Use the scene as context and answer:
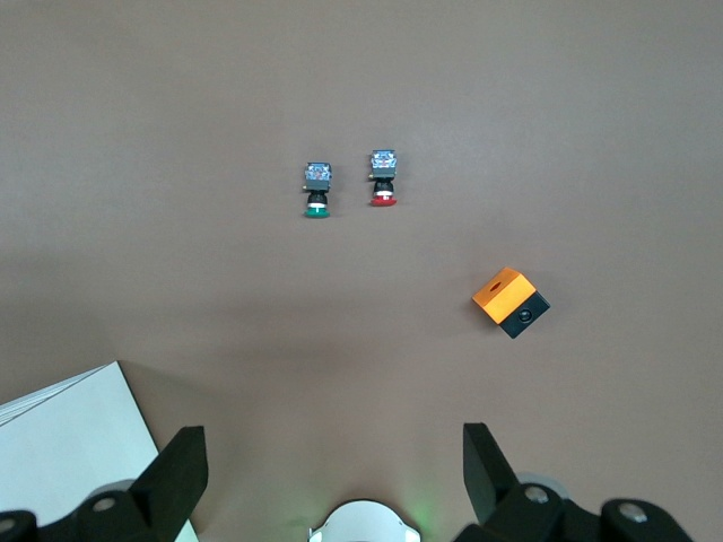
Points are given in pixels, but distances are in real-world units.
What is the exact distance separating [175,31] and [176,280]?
1.230 feet

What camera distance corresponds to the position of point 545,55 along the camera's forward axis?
2.069ft

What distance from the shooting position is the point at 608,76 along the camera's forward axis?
0.63 m

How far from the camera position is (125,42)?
2.113 ft

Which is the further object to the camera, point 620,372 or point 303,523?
point 303,523

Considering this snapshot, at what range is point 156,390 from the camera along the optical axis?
0.72m

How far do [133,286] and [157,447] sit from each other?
0.916ft

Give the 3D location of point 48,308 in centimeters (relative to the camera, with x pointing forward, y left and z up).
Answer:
(70.5, 51.5, -5.9)

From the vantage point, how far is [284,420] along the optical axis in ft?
2.38

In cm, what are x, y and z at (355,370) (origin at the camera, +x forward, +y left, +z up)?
(71.0, 1.5, -15.9)

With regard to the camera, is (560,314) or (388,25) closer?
(388,25)

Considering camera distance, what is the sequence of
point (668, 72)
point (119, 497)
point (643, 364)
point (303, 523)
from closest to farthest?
point (119, 497), point (668, 72), point (643, 364), point (303, 523)

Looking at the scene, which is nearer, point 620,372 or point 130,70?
point 130,70

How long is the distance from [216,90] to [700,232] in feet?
2.51

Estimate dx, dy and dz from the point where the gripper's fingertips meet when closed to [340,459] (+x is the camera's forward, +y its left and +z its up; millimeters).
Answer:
(570, 29, -254)

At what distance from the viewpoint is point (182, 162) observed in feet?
2.19

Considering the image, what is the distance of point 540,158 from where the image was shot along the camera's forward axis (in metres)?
0.65

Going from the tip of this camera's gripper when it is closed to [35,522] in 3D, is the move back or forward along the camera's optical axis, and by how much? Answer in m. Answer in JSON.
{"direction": "back", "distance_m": 0.062}

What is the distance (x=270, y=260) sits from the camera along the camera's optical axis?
687 mm

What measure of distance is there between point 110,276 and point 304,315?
319 millimetres

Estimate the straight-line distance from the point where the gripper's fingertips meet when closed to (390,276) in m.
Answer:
0.53

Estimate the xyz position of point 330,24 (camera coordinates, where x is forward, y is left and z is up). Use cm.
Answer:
(63.3, 4.9, 36.3)

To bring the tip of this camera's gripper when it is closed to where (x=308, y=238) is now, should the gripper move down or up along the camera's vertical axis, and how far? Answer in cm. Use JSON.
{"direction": "up", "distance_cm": 11.3}

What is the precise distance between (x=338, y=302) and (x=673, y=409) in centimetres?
57.2

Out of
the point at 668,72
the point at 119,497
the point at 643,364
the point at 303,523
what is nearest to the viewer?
the point at 119,497

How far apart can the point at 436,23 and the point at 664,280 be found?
52.3 cm

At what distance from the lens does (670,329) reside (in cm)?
68.5
